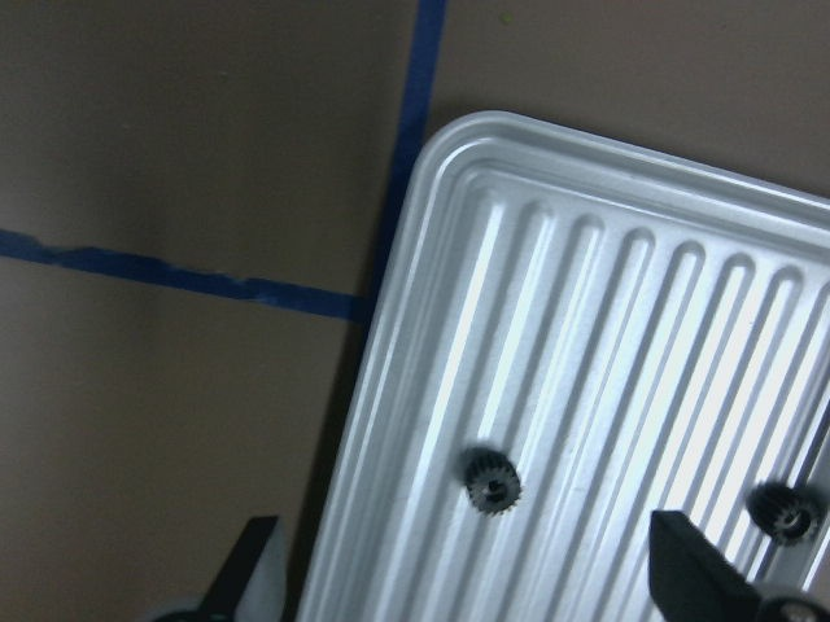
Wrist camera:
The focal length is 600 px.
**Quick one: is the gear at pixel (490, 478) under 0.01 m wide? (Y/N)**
N

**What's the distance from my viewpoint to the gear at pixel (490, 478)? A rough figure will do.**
9 in

